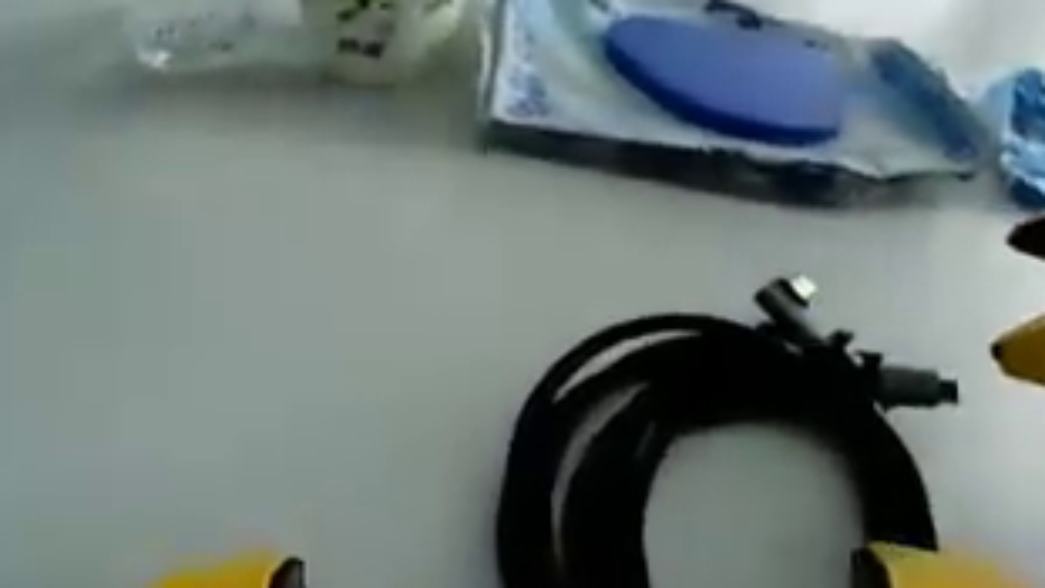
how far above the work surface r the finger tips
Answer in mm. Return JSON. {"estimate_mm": 20}
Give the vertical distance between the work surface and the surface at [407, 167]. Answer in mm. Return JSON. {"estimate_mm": 0}
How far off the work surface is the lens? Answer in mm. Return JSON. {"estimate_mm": 144}
